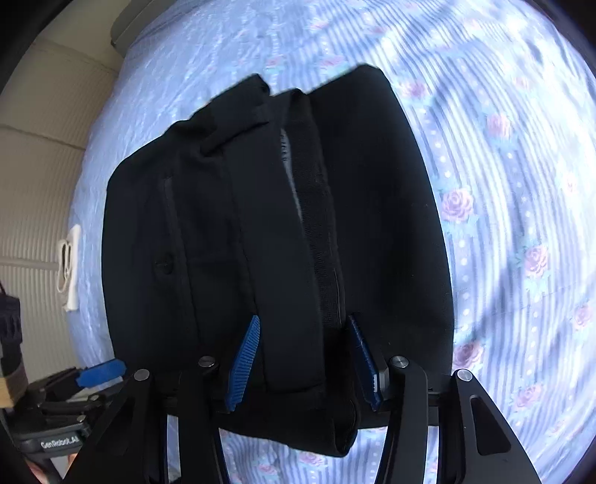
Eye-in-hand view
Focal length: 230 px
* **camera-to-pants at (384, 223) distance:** 11.5 centimetres.
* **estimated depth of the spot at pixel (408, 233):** 10.8 centimetres.
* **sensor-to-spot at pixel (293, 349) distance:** 11.3 centimetres.
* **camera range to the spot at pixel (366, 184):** 11.9 centimetres.
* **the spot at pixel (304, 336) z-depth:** 11.2 centimetres.
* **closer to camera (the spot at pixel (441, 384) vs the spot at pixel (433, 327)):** The spot at pixel (441, 384).
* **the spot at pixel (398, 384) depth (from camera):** 6.6 centimetres.
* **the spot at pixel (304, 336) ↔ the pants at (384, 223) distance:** 7.2 centimetres.
